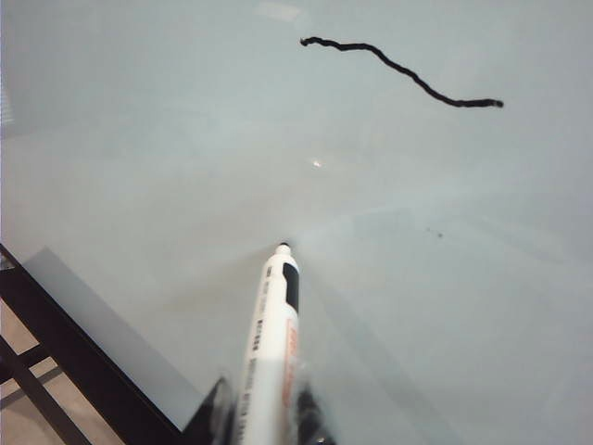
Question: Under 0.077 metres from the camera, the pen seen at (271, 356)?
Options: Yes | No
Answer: No

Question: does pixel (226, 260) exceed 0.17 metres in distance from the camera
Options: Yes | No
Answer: Yes

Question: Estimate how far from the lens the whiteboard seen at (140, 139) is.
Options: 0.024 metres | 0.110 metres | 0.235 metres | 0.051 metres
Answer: 0.235 metres

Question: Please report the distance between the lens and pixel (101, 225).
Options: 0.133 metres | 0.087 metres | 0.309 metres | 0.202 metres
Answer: 0.309 metres

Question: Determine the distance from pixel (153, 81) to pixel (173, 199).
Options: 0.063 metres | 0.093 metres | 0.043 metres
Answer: 0.063 metres

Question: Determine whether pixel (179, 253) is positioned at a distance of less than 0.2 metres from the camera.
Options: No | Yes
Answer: No

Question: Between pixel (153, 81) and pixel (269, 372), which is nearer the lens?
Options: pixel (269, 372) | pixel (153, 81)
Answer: pixel (269, 372)

